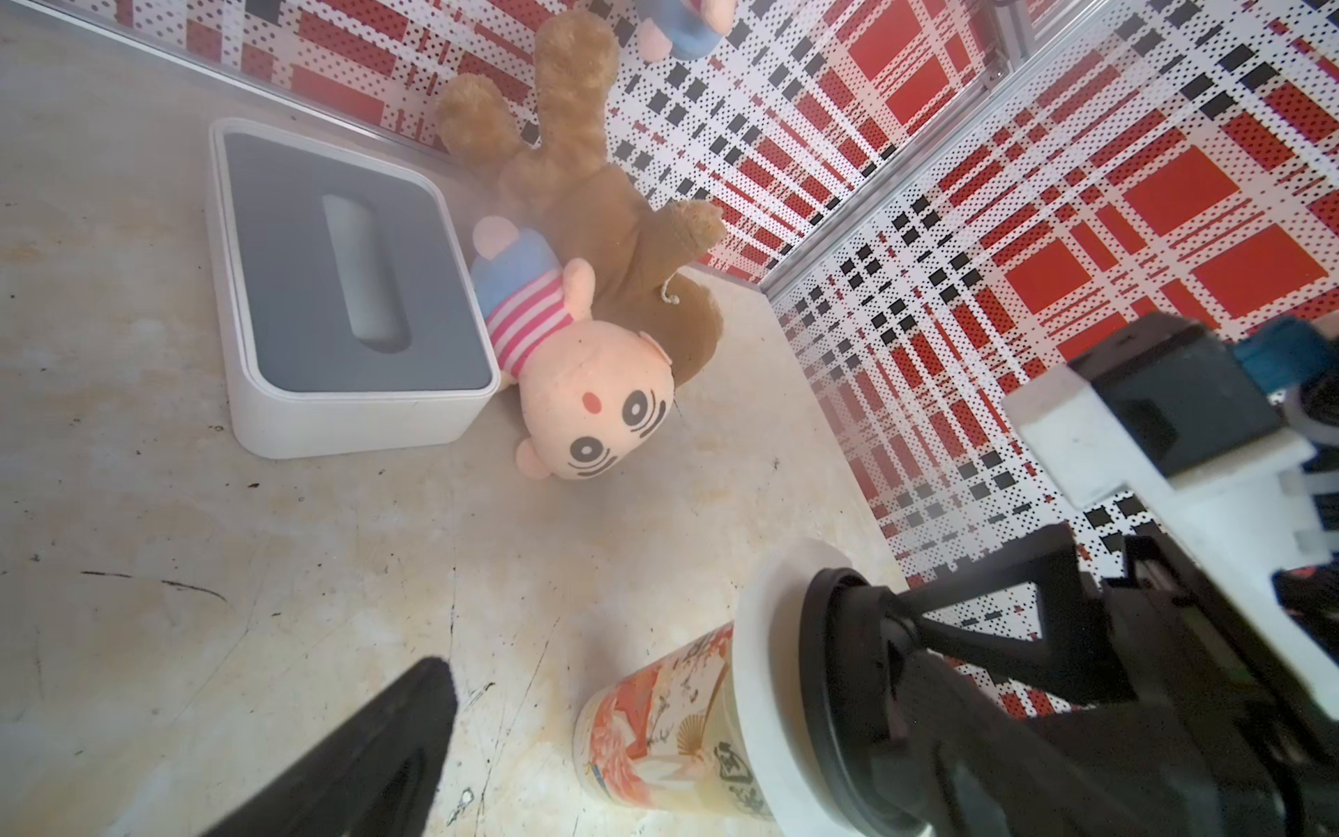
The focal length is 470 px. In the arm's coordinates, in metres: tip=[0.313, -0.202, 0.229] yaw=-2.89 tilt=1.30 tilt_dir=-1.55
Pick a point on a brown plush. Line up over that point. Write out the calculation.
Brown plush: pixel (560, 184)
Where the gripper would land: (382, 794)
Offset right in the image ≈ -0.039 m (measured parallel to the ground, though from here the point appears right of the landing spot)
Offset up in the image ≈ 0.332 m
Image right, in the arm's axes = (cos(yaw), sin(yaw)) = (cos(-2.89), sin(-2.89)) = (-0.969, -0.249)
Image up, in the arm's axes = (-sin(yaw), cos(yaw)) = (0.249, -0.969)
Move = offset right × image right + offset up × image up = -0.039 × (-0.969, -0.249) + 0.332 × (0.249, -0.969) = (0.120, -0.312) m
New position = tip + move = (0.313, -0.202) + (0.120, -0.312) = (0.433, -0.514) m
Length of the move = √(0.120² + (-0.312)²) = 0.334 m
Already lined up (within 0.02 m)? 0.334 ≥ 0.02, so no
